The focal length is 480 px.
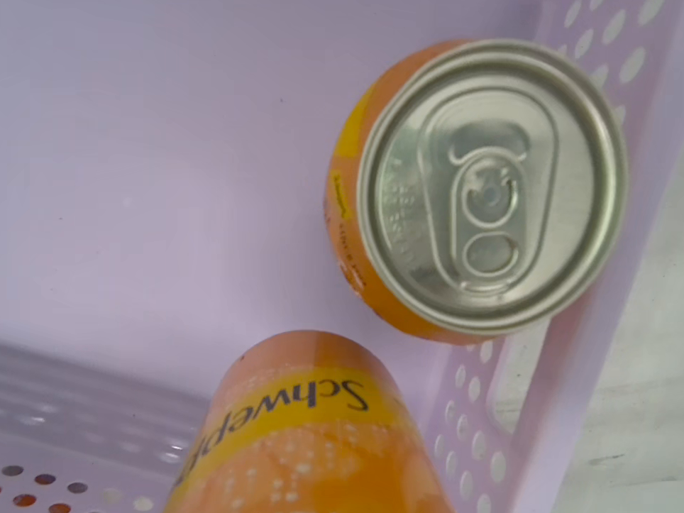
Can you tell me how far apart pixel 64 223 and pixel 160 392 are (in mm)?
82

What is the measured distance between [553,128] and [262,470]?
8.5 cm

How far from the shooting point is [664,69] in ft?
0.453

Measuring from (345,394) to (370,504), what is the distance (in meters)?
0.025

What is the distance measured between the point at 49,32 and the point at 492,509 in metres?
0.242

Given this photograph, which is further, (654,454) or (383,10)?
(654,454)

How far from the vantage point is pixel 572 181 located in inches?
4.15

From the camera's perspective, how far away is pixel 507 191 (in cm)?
10.4

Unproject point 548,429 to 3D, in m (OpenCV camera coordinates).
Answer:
(0.060, 0.048, 0.141)

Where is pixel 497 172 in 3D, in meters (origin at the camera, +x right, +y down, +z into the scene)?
(0.032, -0.015, 0.104)

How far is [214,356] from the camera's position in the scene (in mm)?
212

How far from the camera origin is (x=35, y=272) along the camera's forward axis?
0.205 meters

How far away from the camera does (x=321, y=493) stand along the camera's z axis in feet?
0.203

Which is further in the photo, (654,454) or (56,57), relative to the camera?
(654,454)

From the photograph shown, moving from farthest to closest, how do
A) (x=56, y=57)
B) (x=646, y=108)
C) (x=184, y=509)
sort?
1. (x=56, y=57)
2. (x=646, y=108)
3. (x=184, y=509)

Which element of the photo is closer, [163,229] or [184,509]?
[184,509]

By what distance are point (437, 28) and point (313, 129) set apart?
0.063 m

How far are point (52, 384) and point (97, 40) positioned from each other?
0.142 metres

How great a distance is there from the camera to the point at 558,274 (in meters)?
0.106

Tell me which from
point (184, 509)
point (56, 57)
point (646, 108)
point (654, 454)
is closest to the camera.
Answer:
point (184, 509)

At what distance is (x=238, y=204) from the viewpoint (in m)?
0.209

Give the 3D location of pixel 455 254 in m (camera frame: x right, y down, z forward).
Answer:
(0.024, 0.000, 0.104)

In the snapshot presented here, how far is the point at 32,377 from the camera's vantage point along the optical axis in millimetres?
208
